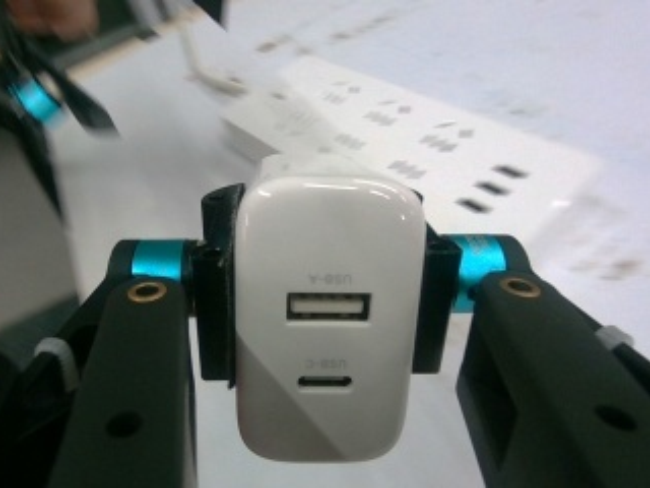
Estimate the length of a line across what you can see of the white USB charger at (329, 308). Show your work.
Real size ≈ 3.4 cm
Endpoints: (236, 308), (417, 308)
Size in the image = 417 - 236 = 181 px
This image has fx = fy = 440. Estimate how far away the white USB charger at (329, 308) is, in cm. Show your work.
Distance = focal length · real size / size in the image = 440 · 3.4 / 181 = 8.3 cm
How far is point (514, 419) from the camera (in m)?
0.063
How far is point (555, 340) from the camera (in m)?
0.064
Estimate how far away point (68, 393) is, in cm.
6.8
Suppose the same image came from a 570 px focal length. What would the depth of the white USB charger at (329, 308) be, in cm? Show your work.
Distance = focal length · real size / size in the image = 570 · 3.4 / 181 = 10.7 cm
